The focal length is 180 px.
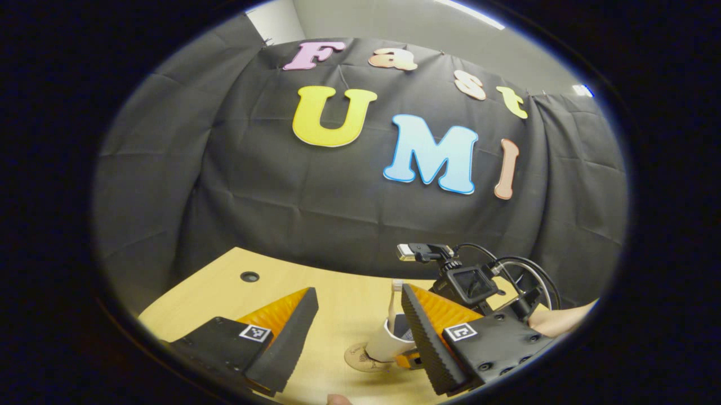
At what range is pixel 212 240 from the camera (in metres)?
0.722

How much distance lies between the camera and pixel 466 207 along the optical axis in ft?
2.400

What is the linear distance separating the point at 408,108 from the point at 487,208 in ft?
2.180

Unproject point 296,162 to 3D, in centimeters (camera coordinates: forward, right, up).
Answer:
(70.4, -26.9, 21.7)

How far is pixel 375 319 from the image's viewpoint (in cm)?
38.5

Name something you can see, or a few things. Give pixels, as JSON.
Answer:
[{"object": "round coaster", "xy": [360, 360]}]

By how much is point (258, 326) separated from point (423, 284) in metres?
0.692

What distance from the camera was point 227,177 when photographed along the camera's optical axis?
693 mm

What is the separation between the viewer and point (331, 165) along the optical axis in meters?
0.711

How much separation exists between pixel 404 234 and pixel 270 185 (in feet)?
2.063

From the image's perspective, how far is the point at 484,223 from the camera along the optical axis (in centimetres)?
73.8

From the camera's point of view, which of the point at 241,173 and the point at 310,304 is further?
the point at 241,173

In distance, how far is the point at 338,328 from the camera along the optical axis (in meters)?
0.323

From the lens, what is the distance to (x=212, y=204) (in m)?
0.701

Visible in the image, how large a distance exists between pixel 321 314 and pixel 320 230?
42.0 centimetres

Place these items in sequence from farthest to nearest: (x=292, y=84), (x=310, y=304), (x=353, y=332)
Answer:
1. (x=292, y=84)
2. (x=353, y=332)
3. (x=310, y=304)

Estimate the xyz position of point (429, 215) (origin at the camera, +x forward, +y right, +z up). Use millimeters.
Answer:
(740, 302, -38)
